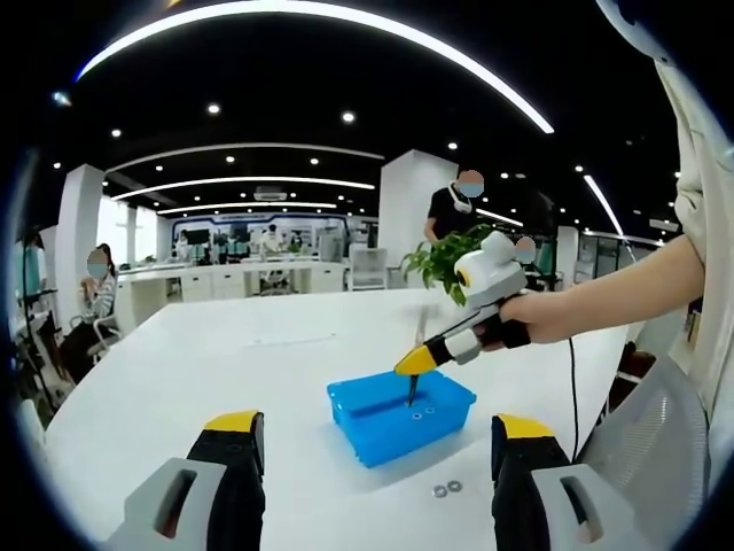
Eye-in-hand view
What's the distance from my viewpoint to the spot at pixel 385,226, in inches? 154.5
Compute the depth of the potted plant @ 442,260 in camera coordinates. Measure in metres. 0.780
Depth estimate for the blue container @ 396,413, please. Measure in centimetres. 32.6
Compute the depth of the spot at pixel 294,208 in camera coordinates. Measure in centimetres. 519.9
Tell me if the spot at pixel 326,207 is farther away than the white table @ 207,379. Yes.
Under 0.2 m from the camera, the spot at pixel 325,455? No.
